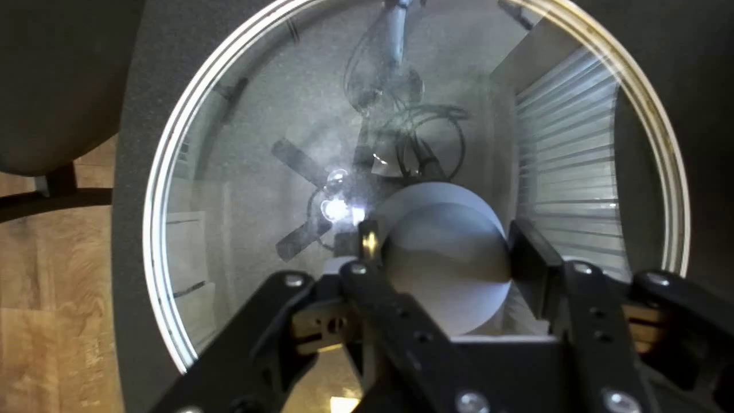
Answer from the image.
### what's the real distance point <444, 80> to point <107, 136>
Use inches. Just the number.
21

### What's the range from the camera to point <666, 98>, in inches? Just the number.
8

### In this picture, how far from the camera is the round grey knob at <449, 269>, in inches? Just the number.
6

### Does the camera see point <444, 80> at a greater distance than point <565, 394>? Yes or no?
Yes.

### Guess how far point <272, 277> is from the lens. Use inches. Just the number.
5

